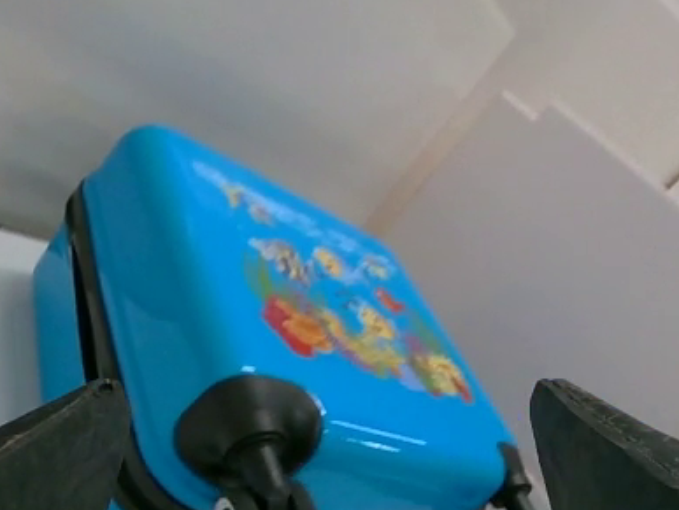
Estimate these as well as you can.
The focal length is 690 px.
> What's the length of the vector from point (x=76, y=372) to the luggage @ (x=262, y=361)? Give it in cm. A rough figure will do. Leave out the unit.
20
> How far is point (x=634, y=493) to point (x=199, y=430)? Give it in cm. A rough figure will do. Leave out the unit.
38
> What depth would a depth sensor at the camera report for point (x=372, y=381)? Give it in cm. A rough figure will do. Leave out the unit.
56
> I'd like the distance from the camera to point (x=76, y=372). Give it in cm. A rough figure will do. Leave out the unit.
56
